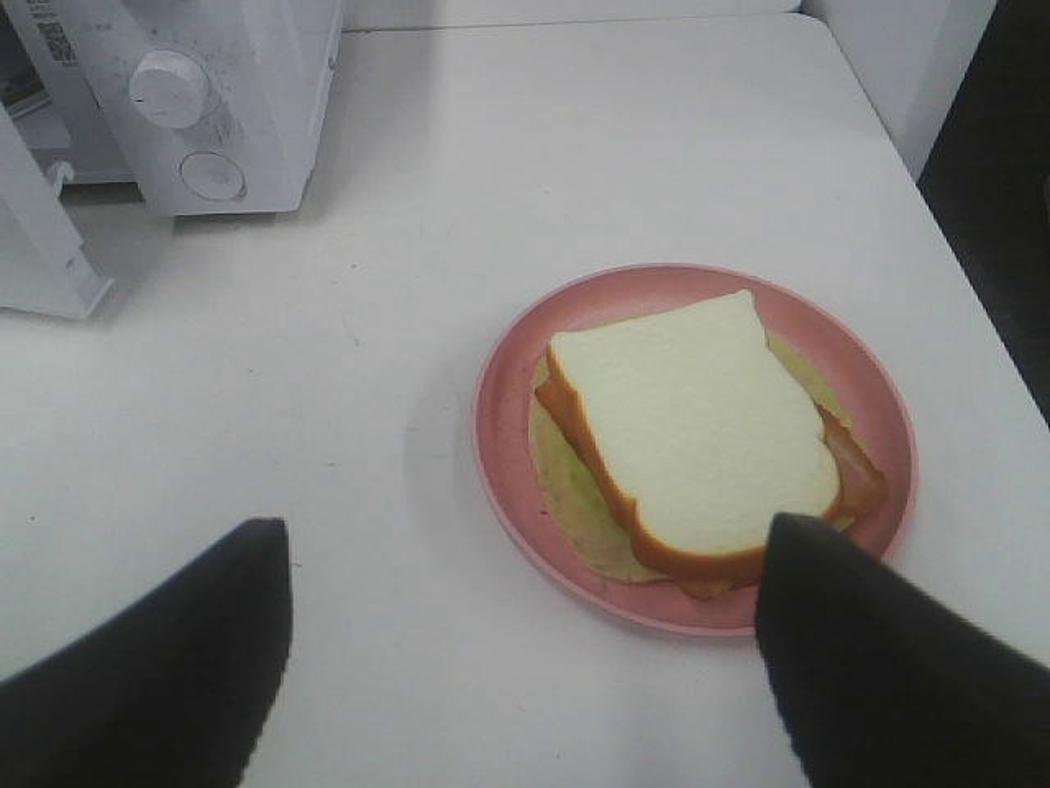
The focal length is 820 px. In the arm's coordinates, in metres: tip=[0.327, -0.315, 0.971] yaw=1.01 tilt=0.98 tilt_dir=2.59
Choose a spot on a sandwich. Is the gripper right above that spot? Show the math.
Sandwich: pixel (689, 427)
Spot straight below the gripper: below the image
Offset right in the image ~ 0.075 m
Offset up in the image ~ 0.143 m
Image right, in the arm's axes = (cos(yaw), sin(yaw)) = (cos(1.01), sin(1.01)) = (0.532, 0.847)
Image up, in the arm's axes = (-sin(yaw), cos(yaw)) = (-0.847, 0.532)
Move = offset right * image right + offset up * image up = 0.075 * (0.532, 0.847) + 0.143 * (-0.847, 0.532) = (-0.081, 0.140) m
Goal = tip + move = (0.327, -0.315) + (-0.081, 0.140) = (0.246, -0.175) m
Distance to move = sqrt((-0.081)**2 + 0.140**2) = 0.162 m
Lined up (within 0.02 m)? 0.162 >= 0.02, so no
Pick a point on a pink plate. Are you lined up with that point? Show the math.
Pink plate: pixel (511, 445)
Spot straight below the gripper: below the image
Offset right in the image ~ -0.006 m
Offset up in the image ~ 0.159 m
Image right, in the arm's axes = (cos(yaw), sin(yaw)) = (cos(1.01), sin(1.01)) = (0.532, 0.847)
Image up, in the arm's axes = (-sin(yaw), cos(yaw)) = (-0.847, 0.532)
Move = offset right * image right + offset up * image up = -0.006 * (0.532, 0.847) + 0.159 * (-0.847, 0.532) = (-0.138, 0.080) m
Goal = tip + move = (0.327, -0.315) + (-0.138, 0.080) = (0.189, -0.235) m
Distance to move = sqrt((-0.138)**2 + 0.080**2) = 0.160 m
Lined up (within 0.02 m)? 0.160 >= 0.02, so no
